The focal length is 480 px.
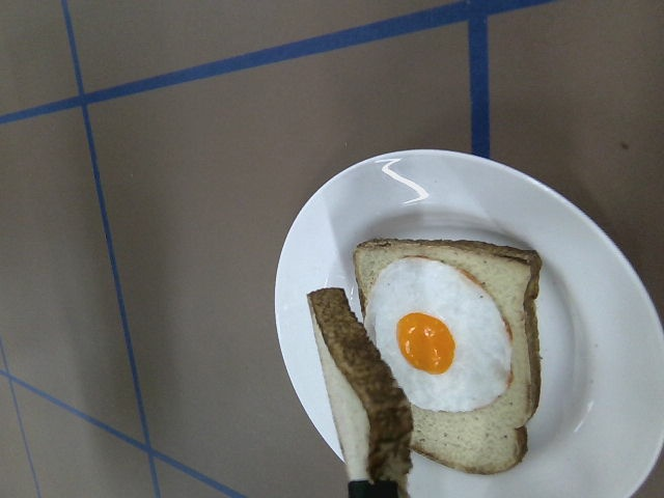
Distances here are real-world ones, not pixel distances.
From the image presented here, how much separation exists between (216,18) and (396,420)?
301 millimetres

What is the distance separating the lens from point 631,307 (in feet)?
0.646

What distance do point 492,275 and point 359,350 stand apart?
85 mm

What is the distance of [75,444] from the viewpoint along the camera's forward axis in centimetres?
62.5

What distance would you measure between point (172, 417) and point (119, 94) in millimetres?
306

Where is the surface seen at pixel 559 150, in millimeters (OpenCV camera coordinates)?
(105, -45, 223)

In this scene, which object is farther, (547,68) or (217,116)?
(217,116)

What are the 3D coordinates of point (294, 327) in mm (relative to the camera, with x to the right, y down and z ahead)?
(-25, 52, 310)

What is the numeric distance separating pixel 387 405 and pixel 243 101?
256mm

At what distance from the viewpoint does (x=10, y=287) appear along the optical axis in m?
0.646

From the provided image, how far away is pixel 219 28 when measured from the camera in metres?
0.331

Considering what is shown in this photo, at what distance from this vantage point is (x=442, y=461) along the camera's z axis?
26.1cm

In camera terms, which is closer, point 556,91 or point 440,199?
point 556,91

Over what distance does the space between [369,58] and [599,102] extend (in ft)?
0.398

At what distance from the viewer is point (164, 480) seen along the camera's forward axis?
0.506m

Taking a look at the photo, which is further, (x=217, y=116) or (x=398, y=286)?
(x=217, y=116)

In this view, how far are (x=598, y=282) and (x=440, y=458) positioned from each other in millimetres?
127

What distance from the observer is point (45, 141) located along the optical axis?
1.662 ft

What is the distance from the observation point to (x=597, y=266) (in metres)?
0.202

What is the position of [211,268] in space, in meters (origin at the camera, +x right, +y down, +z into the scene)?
(-0.100, 0.017, 0.392)

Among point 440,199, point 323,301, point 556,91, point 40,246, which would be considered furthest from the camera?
point 40,246

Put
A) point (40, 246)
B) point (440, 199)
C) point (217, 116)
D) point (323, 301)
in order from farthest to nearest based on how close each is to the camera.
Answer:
point (40, 246), point (217, 116), point (440, 199), point (323, 301)

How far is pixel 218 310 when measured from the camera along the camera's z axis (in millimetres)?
398
